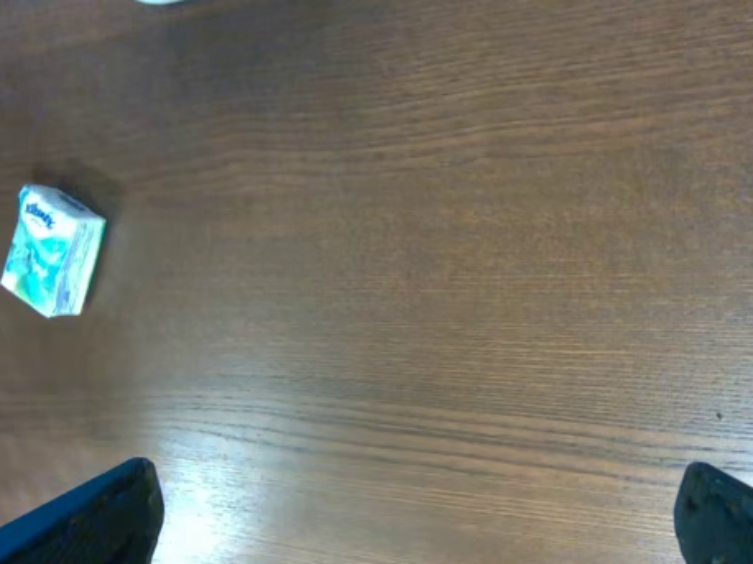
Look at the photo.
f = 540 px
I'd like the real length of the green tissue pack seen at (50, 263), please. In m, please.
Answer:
0.08
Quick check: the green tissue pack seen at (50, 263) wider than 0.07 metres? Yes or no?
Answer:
No
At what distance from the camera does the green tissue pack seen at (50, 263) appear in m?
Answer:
0.35
